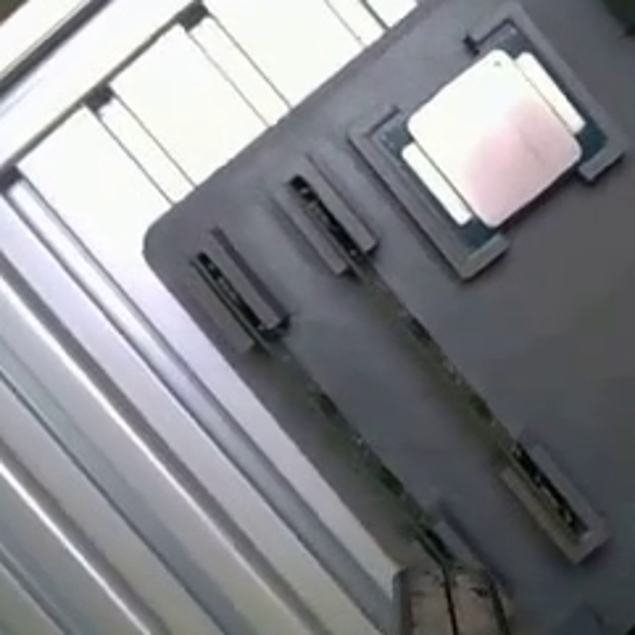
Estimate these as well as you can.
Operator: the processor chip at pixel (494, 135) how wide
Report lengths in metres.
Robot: 0.048 m
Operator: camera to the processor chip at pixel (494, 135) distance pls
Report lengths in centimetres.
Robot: 30.9 cm
